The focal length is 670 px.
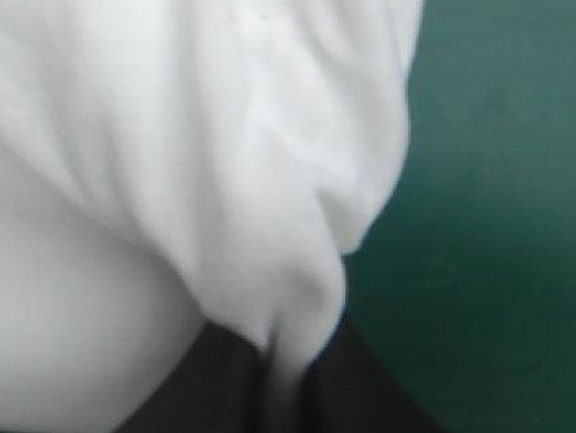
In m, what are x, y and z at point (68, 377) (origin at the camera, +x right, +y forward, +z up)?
(-0.038, 0.121, -0.028)

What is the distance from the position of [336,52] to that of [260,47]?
1.1cm

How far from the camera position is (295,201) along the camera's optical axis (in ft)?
0.328

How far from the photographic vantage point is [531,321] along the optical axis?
11.1 centimetres

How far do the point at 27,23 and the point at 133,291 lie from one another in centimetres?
4.6

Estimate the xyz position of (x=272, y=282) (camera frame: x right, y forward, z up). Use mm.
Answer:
(-2, 102, -10)

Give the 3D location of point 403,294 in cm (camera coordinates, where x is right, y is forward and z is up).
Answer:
(1.8, 11.1, -1.2)

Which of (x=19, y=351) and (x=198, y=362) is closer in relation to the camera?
(x=198, y=362)

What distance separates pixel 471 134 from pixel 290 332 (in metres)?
0.040

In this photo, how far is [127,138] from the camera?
0.330 ft

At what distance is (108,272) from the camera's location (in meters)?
0.114

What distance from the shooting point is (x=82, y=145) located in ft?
0.337

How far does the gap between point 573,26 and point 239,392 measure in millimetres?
68

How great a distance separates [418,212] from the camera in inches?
4.17

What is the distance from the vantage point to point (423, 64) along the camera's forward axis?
9.8 cm

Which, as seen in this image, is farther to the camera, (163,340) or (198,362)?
(163,340)

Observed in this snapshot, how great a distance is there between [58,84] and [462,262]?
68 millimetres

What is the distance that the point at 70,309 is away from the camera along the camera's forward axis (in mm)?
116

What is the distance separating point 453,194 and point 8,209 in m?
0.072

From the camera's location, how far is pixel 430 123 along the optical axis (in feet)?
0.332
